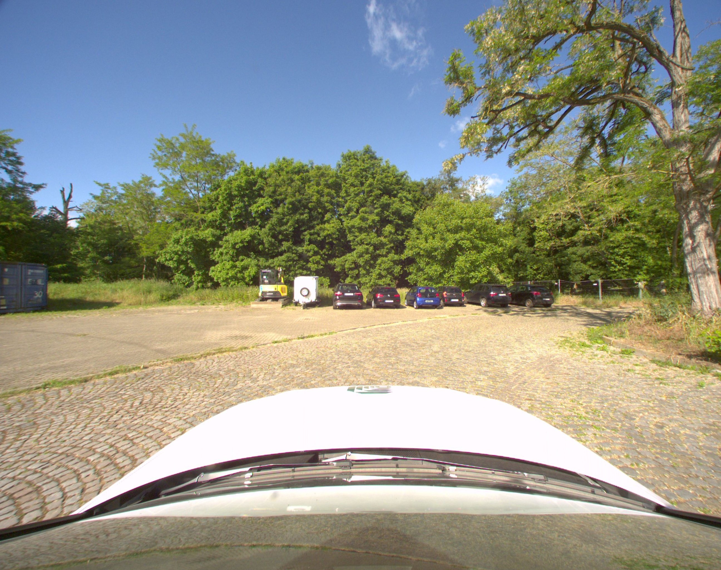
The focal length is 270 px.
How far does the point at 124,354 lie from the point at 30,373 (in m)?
1.40

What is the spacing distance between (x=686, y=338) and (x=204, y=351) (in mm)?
10672

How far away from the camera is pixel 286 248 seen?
92.5 ft

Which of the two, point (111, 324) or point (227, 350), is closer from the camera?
point (227, 350)

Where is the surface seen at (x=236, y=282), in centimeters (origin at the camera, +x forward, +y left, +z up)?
(2594, 1237, 12)

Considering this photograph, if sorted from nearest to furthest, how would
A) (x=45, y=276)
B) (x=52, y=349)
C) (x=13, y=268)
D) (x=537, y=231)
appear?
(x=52, y=349), (x=13, y=268), (x=45, y=276), (x=537, y=231)

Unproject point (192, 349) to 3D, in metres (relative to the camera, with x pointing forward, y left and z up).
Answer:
(6.57, 4.22, -1.58)

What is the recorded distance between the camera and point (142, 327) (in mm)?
9681

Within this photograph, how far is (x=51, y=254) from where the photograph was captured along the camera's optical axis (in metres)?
25.4

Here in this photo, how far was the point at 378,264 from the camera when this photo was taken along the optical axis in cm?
2949

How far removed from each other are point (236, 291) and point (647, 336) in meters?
22.0

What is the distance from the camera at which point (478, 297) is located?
19942 millimetres

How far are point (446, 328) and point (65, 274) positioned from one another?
34423 millimetres

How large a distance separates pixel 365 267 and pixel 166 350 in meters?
24.2

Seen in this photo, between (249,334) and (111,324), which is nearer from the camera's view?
(249,334)

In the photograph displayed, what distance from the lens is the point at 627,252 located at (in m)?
20.3

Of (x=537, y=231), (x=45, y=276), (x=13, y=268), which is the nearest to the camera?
(x=13, y=268)

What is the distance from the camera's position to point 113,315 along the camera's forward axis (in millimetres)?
13034

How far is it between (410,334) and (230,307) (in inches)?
511

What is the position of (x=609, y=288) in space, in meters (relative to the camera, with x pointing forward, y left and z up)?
(40.92, -37.02, -0.78)

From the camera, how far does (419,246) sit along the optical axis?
27750 millimetres

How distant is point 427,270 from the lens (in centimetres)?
2797

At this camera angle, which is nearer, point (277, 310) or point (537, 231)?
point (277, 310)
